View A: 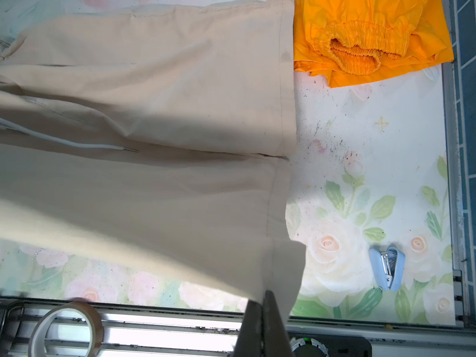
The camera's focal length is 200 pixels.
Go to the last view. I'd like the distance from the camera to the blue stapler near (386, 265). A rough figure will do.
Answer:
11in
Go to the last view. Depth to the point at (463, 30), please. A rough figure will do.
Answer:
14in
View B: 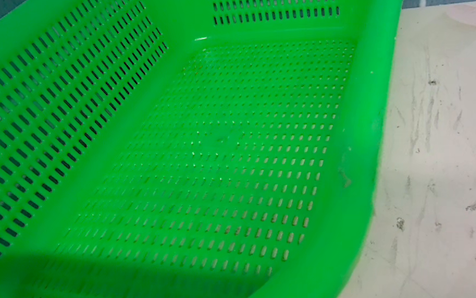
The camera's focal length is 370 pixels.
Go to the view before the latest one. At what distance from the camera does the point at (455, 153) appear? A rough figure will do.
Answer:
13in
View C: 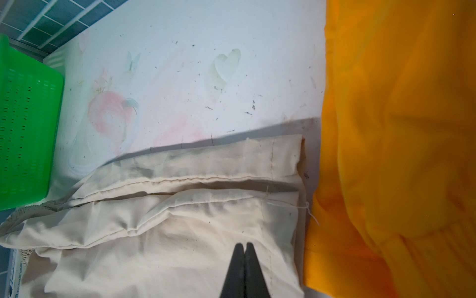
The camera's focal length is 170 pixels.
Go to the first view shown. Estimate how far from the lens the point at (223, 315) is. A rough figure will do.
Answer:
13in
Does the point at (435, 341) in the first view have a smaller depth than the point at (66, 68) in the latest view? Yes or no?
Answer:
Yes
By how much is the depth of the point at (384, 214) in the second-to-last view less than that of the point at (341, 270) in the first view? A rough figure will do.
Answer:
4in
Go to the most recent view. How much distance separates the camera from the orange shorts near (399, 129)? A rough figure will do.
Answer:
3in
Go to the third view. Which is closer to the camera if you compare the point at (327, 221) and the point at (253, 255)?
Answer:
The point at (253, 255)
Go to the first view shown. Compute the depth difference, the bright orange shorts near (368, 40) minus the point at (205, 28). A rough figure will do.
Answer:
-3in
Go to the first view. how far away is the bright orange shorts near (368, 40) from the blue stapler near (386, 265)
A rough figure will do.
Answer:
13in
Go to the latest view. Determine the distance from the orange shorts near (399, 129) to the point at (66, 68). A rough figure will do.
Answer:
26in
